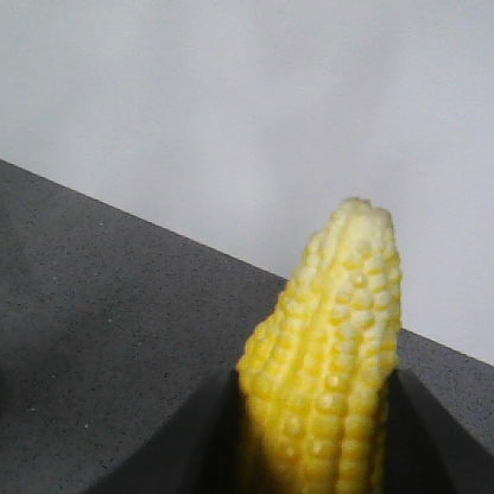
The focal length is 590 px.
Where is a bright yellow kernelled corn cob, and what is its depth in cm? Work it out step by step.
Location: (317, 362)
Edge pixels: (239, 382), (385, 387)
Size in pixels = √((385 - 239)² + (387 - 382)²) = 146 px
Actual size ≈ 2.7 cm
Distance from the camera = focal length × actual size / size in pixels = 590 × 2.7 / 146 = 10.9 cm
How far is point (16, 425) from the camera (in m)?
0.48
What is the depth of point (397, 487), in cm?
7.6
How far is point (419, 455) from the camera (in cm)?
8.8
